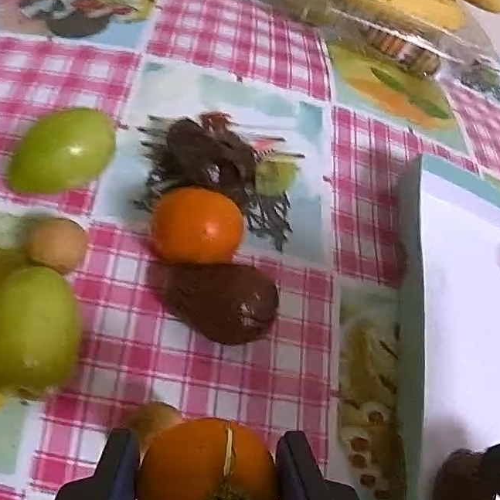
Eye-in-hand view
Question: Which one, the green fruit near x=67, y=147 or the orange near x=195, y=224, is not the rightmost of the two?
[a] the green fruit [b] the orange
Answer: a

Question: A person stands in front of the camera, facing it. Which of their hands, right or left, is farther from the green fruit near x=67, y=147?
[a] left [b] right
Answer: a

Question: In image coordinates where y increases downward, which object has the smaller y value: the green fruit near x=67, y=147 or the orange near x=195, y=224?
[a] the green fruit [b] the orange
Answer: a

